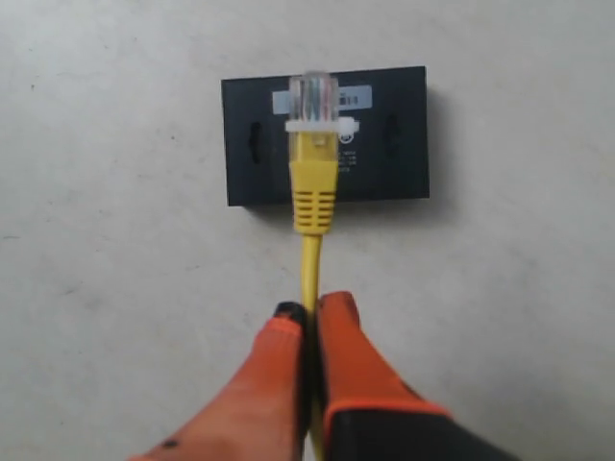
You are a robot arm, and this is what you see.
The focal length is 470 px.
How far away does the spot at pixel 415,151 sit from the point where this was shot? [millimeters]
The depth is 188 millimeters.
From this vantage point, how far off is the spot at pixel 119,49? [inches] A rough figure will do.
Somewhere near 9 inches.
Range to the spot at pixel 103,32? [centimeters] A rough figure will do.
Somewhere near 22 centimeters.
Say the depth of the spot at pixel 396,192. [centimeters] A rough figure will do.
That's 19 centimeters.
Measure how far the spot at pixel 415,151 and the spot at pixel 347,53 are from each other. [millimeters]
Somewhere around 59 millimeters.
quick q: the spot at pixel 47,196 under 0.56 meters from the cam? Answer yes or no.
Yes
